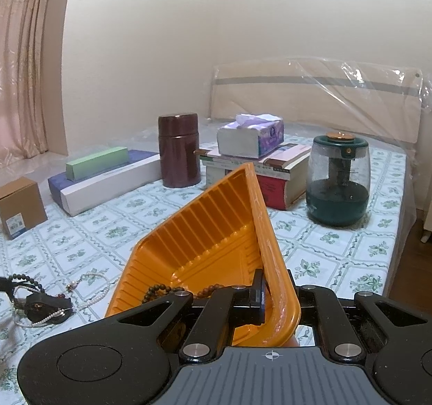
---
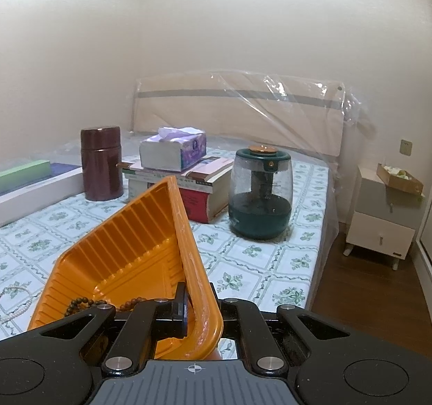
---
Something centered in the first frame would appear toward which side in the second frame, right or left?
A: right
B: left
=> B
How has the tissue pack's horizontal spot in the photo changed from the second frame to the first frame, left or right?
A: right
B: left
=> A
